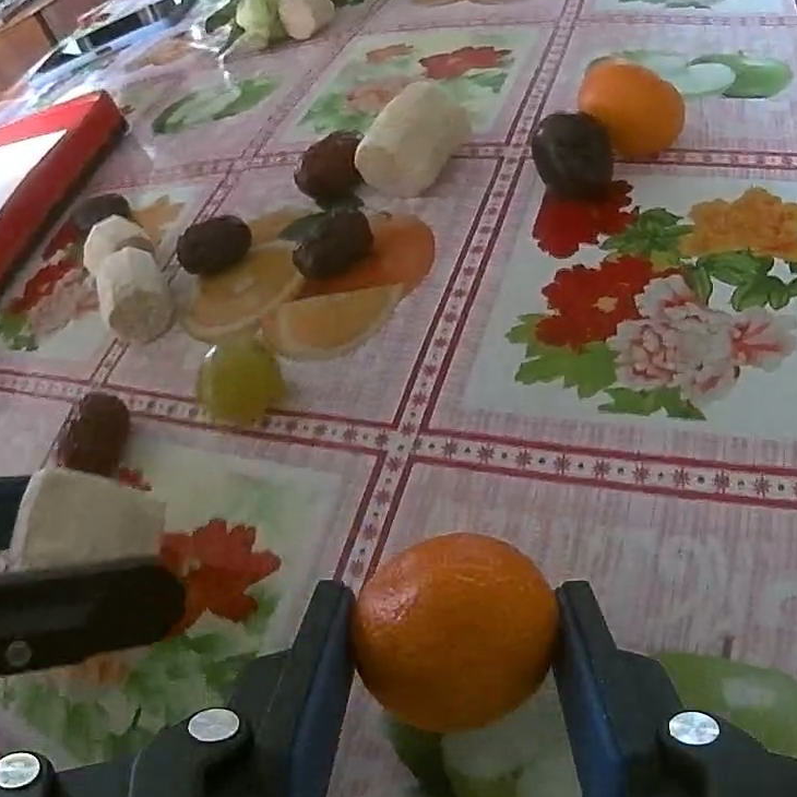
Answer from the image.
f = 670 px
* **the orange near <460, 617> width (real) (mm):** 34
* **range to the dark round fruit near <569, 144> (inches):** 7.4
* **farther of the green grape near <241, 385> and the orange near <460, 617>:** green grape
